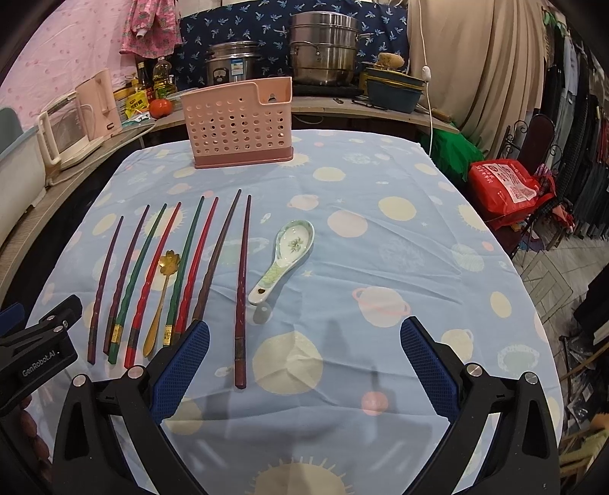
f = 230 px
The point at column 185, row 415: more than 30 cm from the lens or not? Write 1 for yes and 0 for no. 0
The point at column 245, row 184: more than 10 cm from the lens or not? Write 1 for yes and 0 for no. 1
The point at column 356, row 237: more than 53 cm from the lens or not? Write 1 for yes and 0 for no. 0
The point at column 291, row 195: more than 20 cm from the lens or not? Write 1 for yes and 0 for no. 1
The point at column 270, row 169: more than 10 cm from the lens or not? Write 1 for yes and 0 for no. 1
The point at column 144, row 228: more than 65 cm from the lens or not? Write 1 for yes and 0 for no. 0
